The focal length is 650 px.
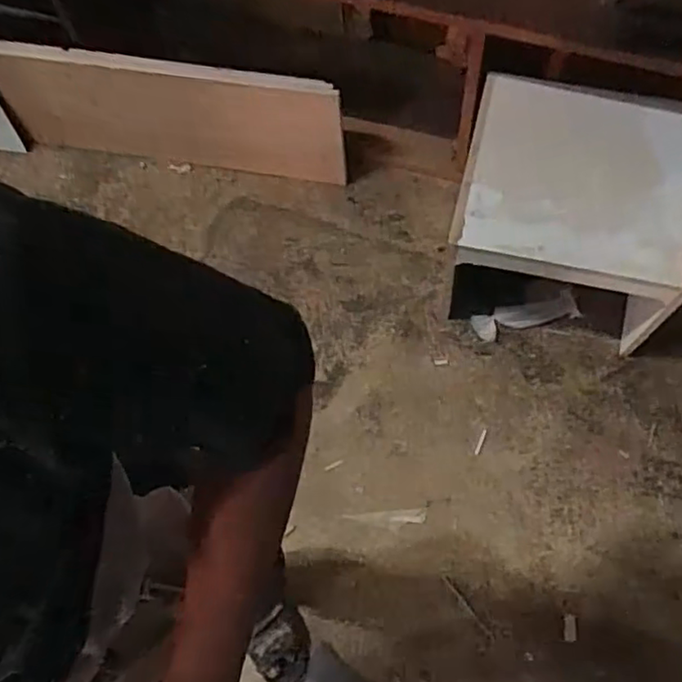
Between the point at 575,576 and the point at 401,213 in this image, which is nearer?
the point at 575,576

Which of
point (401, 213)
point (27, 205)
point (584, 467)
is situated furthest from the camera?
point (401, 213)

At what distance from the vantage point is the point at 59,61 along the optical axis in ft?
4.65

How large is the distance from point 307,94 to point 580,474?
39.41 inches

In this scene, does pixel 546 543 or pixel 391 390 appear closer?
pixel 546 543

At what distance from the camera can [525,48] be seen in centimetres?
120.5

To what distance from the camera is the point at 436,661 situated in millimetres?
1209

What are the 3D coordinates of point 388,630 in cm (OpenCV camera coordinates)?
(9.2, 56.6, 124.3)

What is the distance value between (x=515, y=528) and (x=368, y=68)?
120.8 centimetres

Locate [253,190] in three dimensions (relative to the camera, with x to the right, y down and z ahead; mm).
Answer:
(-212, -367, 1602)

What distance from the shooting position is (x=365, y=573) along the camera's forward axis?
1.29 m

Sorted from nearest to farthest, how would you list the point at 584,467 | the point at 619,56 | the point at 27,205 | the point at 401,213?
1. the point at 27,205
2. the point at 619,56
3. the point at 584,467
4. the point at 401,213

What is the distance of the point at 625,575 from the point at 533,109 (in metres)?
0.92

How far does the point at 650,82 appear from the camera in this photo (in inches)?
46.41

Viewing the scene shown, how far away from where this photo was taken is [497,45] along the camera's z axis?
1.21 metres

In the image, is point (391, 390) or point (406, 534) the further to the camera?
point (391, 390)

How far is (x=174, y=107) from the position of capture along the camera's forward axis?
146.7 centimetres

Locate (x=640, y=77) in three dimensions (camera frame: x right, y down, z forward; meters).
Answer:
(0.555, -0.488, 1.178)

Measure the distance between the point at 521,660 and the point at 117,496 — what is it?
104.3 cm

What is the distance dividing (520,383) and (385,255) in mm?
438

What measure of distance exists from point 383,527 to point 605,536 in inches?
17.75

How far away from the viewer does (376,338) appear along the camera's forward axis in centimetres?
148.4

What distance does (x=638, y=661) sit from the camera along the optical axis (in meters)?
1.19
